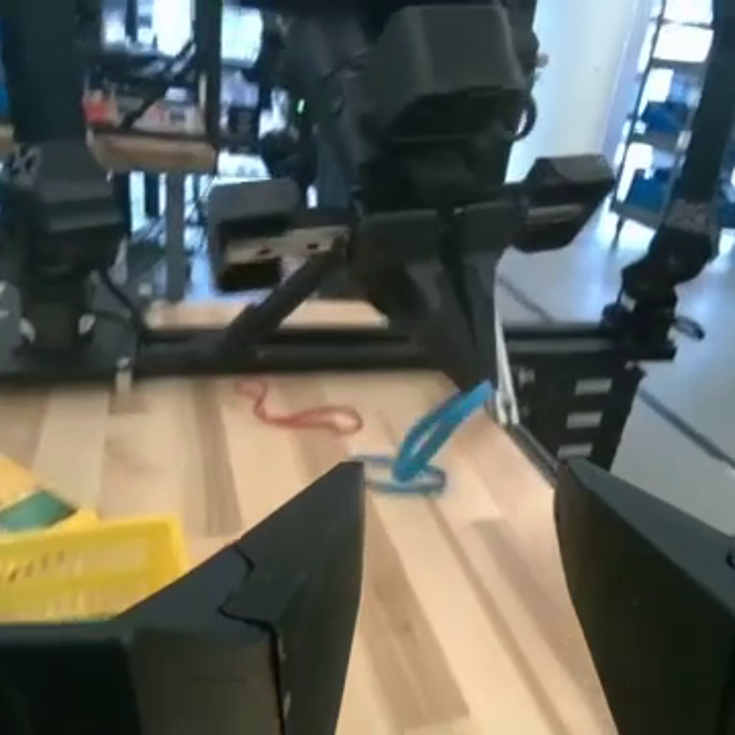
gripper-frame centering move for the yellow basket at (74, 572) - Left by 175 millimeters, down by 146 millimeters.
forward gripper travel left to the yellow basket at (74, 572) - 172 millimeters.
